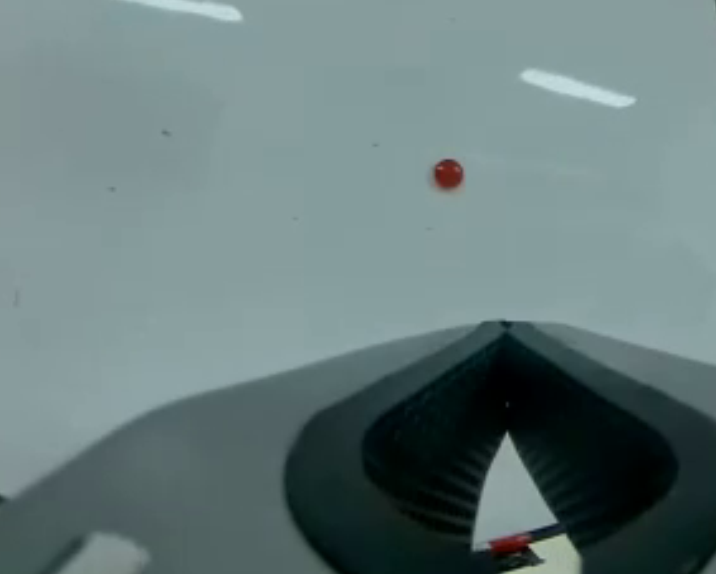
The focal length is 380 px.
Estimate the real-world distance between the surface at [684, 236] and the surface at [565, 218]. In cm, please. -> 21.2 centimeters.
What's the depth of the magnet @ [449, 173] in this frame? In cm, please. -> 37.0 centimeters.
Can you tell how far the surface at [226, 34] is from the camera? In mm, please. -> 337 millimeters.
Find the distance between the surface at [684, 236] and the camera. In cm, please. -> 40.3 centimeters.
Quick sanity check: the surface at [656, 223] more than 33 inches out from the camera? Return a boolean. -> False
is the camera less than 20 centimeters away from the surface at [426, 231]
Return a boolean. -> False
